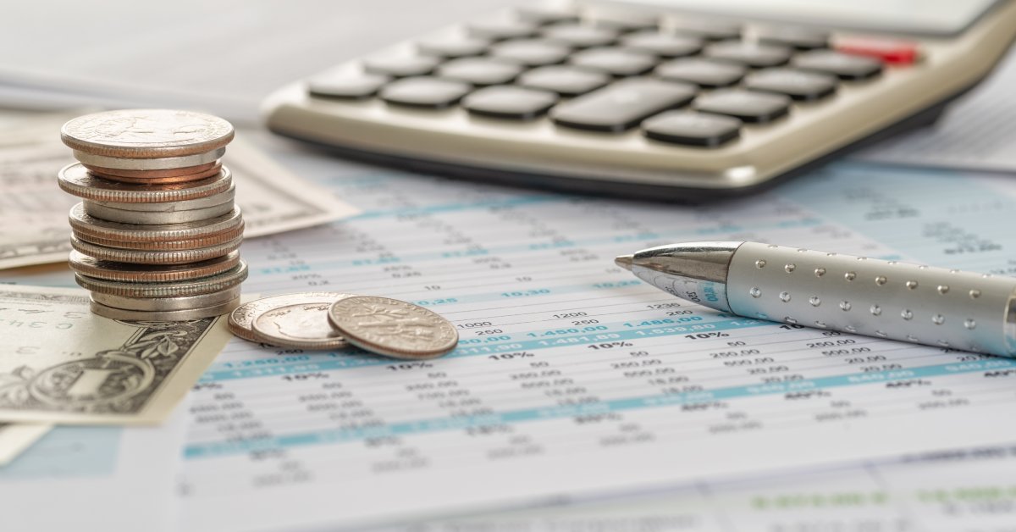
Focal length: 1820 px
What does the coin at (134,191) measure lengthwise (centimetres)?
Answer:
2.3 centimetres
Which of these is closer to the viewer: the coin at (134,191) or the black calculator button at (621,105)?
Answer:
The coin
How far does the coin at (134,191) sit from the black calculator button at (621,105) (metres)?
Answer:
0.106 metres
